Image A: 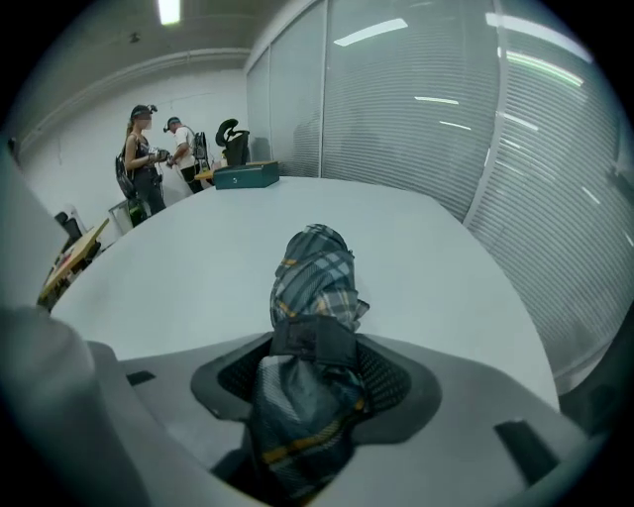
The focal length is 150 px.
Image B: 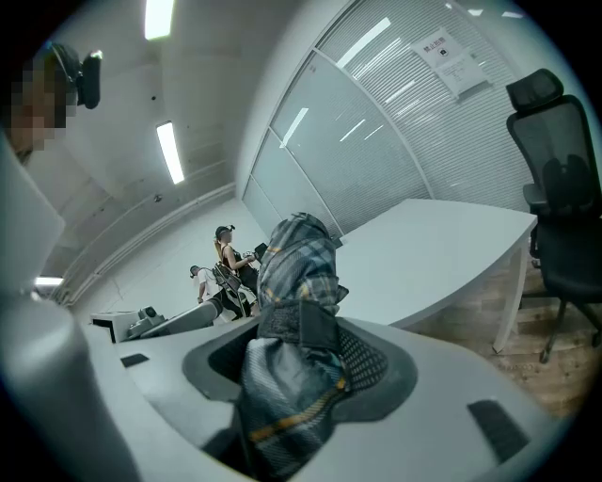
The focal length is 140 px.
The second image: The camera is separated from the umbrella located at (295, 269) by 10 cm.
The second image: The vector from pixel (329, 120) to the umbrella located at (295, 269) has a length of 154 cm.
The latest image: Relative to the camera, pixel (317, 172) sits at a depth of 152 cm.
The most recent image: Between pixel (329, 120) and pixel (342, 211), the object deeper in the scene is pixel (342, 211).
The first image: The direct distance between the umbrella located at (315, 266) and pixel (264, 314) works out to 8 cm.
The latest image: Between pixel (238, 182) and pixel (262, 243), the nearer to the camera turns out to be pixel (238, 182).
